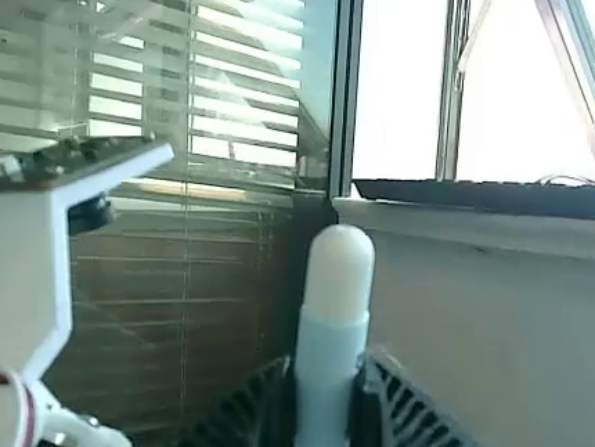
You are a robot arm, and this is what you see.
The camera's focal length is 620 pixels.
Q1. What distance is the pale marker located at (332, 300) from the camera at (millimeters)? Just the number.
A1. 114

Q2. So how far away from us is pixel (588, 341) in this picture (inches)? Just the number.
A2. 18.1

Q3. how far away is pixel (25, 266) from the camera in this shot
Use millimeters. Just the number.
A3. 140

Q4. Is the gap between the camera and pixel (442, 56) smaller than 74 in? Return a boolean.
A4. true

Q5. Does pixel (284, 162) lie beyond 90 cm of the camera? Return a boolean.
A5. false

